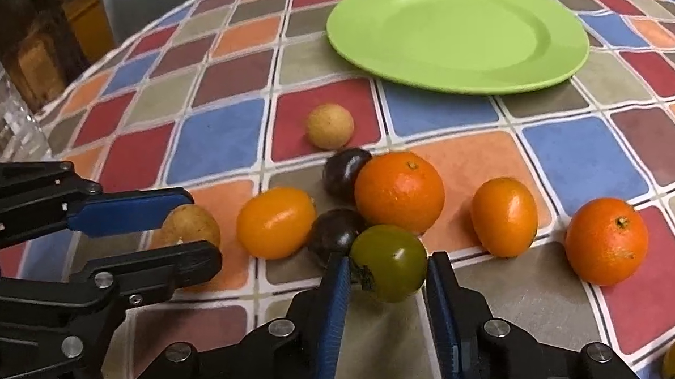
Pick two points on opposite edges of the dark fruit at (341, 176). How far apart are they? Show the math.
Real size: about 2.5 cm
Edges: (333, 196), (353, 148)
Apparent size = sqrt((353 - 333)^2 + (196 - 148)^2) = 52 px
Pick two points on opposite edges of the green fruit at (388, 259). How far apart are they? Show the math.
Real size: about 2.7 cm
Edges: (388, 225), (388, 302)
Apparent size = 302 - 225 = 77 px
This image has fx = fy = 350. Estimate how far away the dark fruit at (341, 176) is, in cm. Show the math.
Depth = focal length * real size / apparent size = 350 * 2.5 / 52 = 16.8 cm
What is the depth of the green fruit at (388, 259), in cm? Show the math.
Depth = focal length * real size / apparent size = 350 * 2.7 / 77 = 12.3 cm
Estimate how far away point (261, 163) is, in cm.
19.8
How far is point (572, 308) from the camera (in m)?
0.13
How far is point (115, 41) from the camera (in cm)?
60.1
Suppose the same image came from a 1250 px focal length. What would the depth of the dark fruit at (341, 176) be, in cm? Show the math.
Depth = focal length * real size / apparent size = 1250 * 2.5 / 52 = 60.1 cm
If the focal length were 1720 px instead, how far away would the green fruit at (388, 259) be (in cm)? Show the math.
Depth = focal length * real size / apparent size = 1720 * 2.7 / 77 = 60.3 cm
